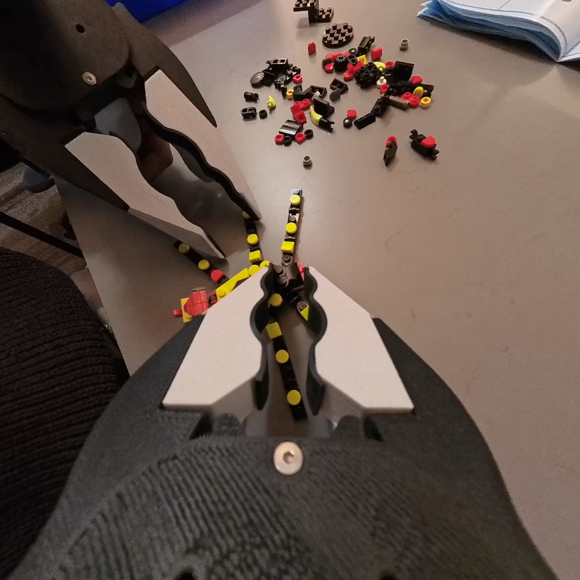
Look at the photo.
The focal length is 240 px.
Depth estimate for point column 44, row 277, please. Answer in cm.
19.2 centimetres

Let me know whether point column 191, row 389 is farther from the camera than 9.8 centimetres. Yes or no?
no

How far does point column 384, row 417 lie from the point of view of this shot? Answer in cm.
6.2 centimetres

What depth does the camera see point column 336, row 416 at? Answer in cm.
7.2 centimetres

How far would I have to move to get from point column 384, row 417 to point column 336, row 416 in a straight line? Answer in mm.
15 millimetres

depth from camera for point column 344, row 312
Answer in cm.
9.6 centimetres

